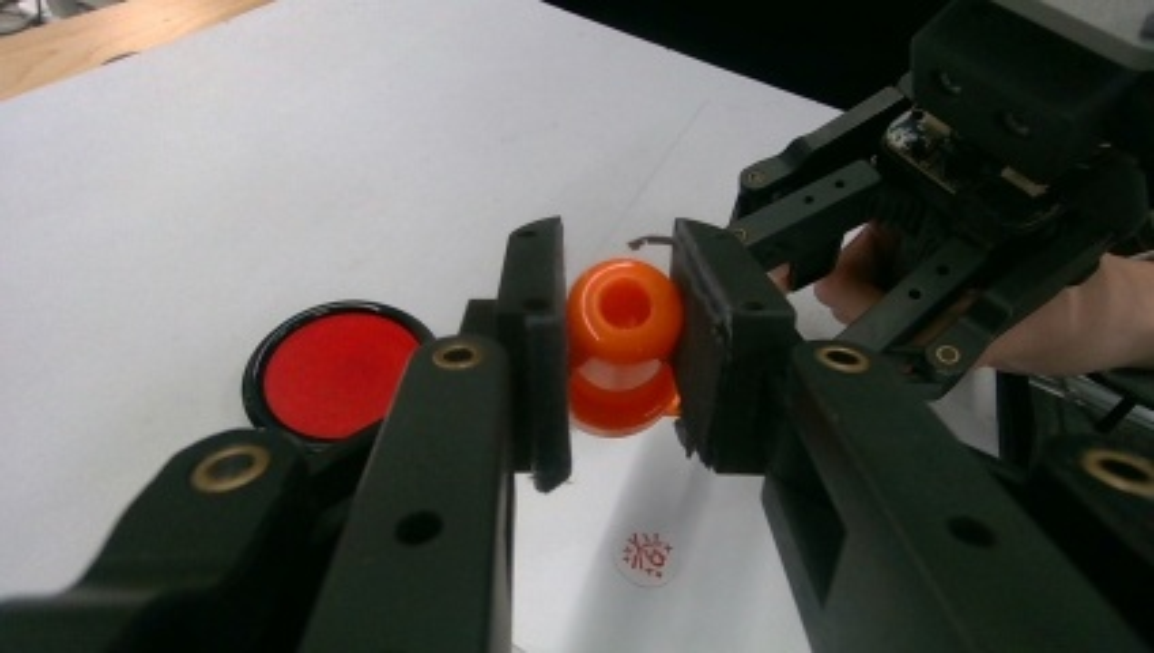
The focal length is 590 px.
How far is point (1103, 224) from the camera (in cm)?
14.5
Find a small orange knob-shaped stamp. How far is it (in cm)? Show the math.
Location: (621, 311)
Endpoints: (624, 259), (624, 433)
Size in the image = 433 − 259 = 174 px
Actual size ≈ 3.1 cm
Distance from the camera = focal length × actual size ÷ size in the image = 590 × 3.1 ÷ 174 = 10.5 cm
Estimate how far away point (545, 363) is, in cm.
8.2
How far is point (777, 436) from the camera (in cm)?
8.1
